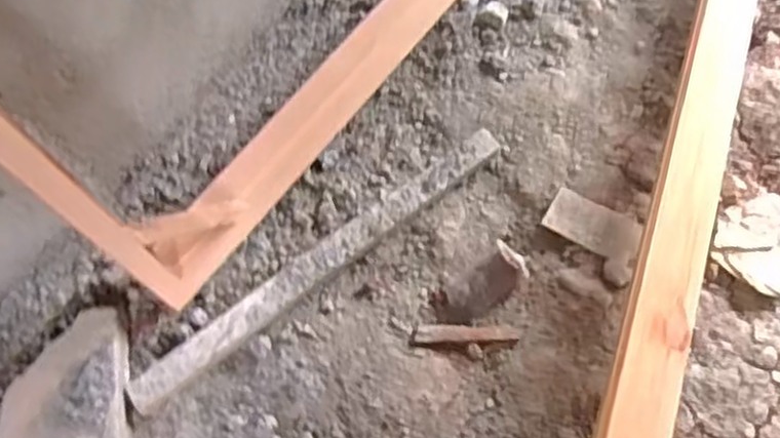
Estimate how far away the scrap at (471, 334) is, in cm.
138.0
